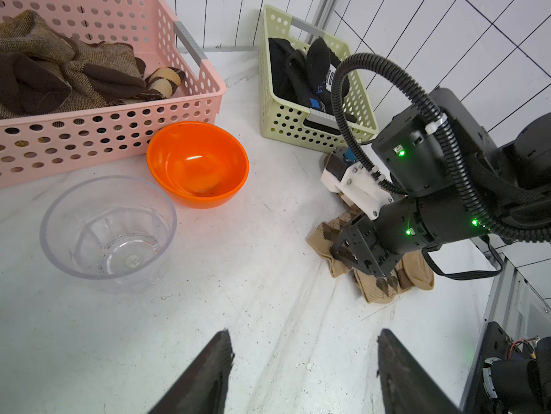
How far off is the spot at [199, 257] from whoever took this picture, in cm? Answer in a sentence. Along the camera's viewing axis, the spot at [199, 257] is 28.2 cm out.
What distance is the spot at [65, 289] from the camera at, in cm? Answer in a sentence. Looking through the camera, the spot at [65, 289] is about 23.2 cm away.
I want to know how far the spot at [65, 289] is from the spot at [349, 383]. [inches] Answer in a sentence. The spot at [65, 289] and the spot at [349, 383] are 12.2 in apart.
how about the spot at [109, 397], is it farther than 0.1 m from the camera yep
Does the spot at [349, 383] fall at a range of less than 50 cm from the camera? yep
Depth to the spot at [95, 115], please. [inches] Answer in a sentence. From the lens, the spot at [95, 115] is about 9.6 in away.
